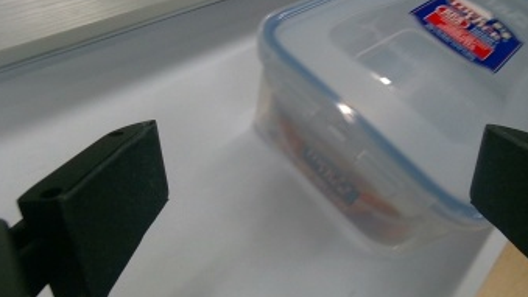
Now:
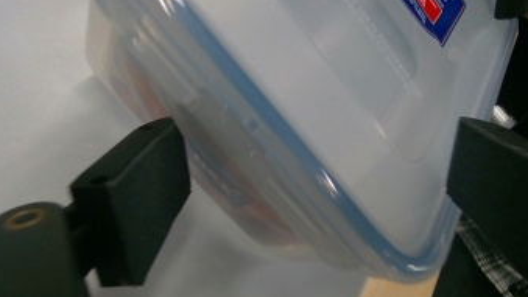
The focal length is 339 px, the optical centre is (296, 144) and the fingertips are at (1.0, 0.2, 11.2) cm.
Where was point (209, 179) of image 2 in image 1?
[330, 186]
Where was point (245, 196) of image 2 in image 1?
[354, 190]
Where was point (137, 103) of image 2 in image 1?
[284, 143]
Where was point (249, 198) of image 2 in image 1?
[358, 191]
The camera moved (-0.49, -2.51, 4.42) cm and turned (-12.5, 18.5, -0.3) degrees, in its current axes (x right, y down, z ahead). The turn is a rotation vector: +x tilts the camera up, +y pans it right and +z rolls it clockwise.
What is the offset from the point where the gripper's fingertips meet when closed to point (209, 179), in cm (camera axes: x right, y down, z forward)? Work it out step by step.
Match in image 1: (330, 186)
Lens distortion: small
Corrected for the turn = (330, 186) rotated by (12.5, -18.5, 0.3) degrees = (219, 111)
Parallax in y = 111 - 179 = -68 px
Pixels from centre = 111 - 144 = -33 px
Depth = (focal length * move down - pixels from centre * move ahead) / parallax = (339 * (-2.51) - (-33) * 4.42) / (-68) = (-850.89 - (-145.86)) / (-68) = -705.03 / (-68) = 10.4 cm
Right of the camera = (x - centre x) * depth / focal length = (209 - 296) * 10.4 / 339 = -2.7 cm
Down from the camera = (y - centre y) * depth / focal length = (179 - 144) * 10.4 / 339 = 1.1 cm
From the fingertips = (right, down, depth) - fingertips = (-2.7, 1.1, 10.4) - (1.0, 0.2, 11.2) = (-3.7, 0.9, -0.8) cm
Between the fingers? maybe
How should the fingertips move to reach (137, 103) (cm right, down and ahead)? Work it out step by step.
Match in image 1: (284, 143)
Lens distortion: small
Corrected for the turn = (284, 143) rotated by (12.5, -18.5, 0.3) degrees = (167, 64)
Parallax in y = 64 - 103 = -39 px
Pixels from centre = 64 - 144 = -80 px
Depth = (focal length * move down - pixels from centre * move ahead) / parallax = (339 * (-2.51) - (-80) * 4.42) / (-39) = (-850.89 - (-353.6)) / (-39) = -497.29 / (-39) = 12.8 cm
Right of the camera = (x - centre x) * depth / focal length = (137 - 296) * 12.8 / 339 = -6.0 cm
Down from the camera = (y - centre y) * depth / focal length = (103 - 144) * 12.8 / 339 = -1.5 cm
From the fingertips = (right, down, depth) - fingertips = (-6.0, -1.5, 12.8) - (1.0, 0.2, 11.2) = (-7.0, -1.7, 1.6) cm
Between the fingers? no
